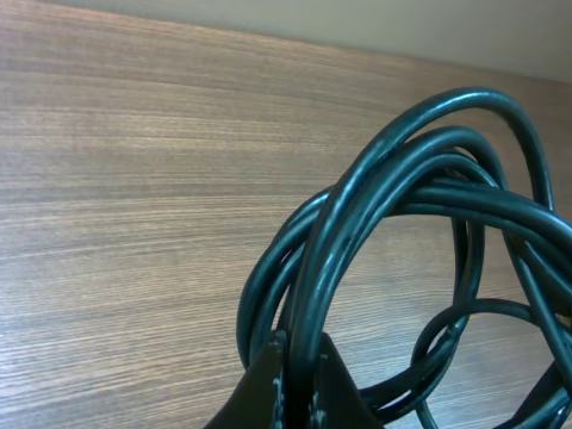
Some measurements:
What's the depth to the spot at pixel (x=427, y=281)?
16 inches.

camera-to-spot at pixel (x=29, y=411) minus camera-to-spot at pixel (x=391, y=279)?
-5 inches.

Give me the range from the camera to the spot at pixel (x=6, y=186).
12 inches.

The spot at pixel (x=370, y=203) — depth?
3 inches.

